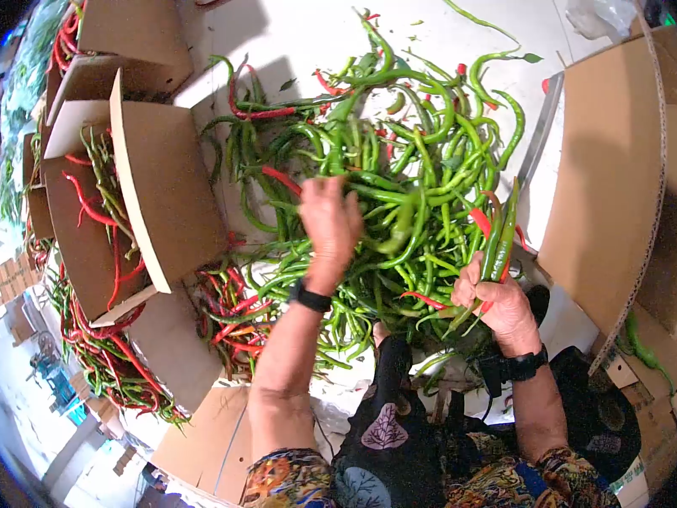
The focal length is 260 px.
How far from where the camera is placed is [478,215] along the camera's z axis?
269 mm

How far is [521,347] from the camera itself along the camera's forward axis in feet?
0.894

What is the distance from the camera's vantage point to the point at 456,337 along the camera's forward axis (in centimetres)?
55.4

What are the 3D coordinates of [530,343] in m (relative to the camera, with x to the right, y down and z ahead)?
(0.261, 0.125, 0.268)

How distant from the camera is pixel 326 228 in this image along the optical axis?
0.352 m

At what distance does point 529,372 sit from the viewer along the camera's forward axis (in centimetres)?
26.2

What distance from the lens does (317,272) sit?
0.345 meters

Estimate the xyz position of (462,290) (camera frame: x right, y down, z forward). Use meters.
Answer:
(0.149, 0.045, 0.285)

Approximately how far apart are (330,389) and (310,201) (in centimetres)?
58.2

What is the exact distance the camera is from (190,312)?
62.4cm

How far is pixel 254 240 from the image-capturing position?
551 millimetres

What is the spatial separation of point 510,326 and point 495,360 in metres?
0.059

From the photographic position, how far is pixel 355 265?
439 mm

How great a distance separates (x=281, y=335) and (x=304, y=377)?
6.3 centimetres

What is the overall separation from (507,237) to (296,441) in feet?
1.080

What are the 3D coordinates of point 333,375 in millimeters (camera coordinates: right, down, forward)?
(-15, 342, 676)
